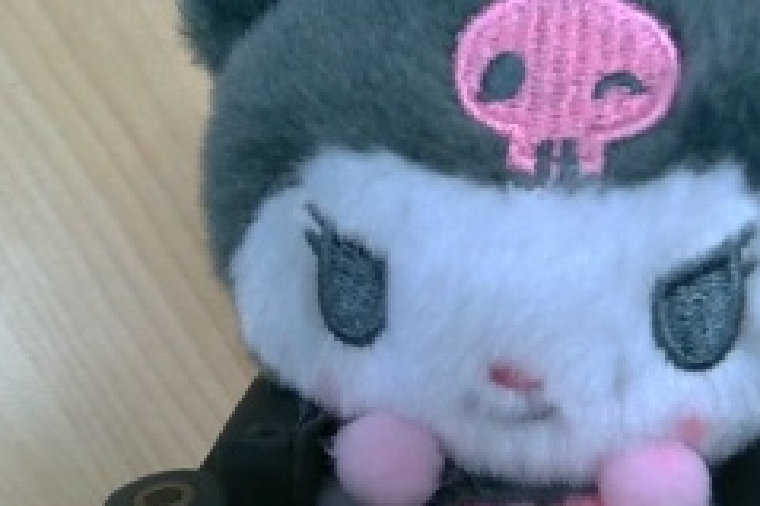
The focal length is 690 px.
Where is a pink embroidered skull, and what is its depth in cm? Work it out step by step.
Location: (564, 52)
Edges: (496, 1), (625, 138)
Span in the image = sqrt((625 - 496)^2 + (138 - 1)^2) = 188 px
Physical span: about 1.7 cm
Depth = focal length * physical span / span in the image = 690 * 1.7 / 188 = 6.2 cm
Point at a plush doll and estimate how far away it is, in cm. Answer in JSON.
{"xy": [564, 179], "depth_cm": 6.4}
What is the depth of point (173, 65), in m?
0.27
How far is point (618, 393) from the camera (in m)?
0.07
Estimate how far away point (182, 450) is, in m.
0.27
